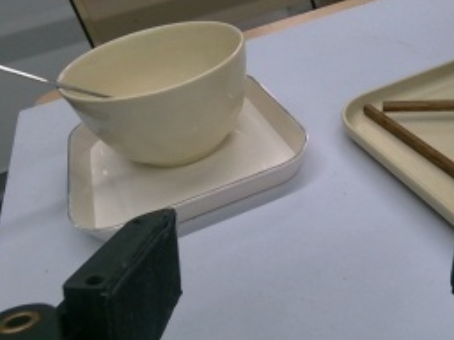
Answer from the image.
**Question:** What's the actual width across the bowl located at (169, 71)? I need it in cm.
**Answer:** 10.0 cm

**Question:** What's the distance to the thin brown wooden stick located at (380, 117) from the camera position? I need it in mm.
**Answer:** 259 mm

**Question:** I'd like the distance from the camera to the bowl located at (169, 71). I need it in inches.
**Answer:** 11.7 in

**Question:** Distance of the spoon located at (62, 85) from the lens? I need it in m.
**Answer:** 0.228 m

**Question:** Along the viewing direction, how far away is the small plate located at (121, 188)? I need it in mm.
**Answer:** 256 mm

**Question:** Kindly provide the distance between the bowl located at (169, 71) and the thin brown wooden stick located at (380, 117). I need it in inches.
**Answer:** 6.5 in

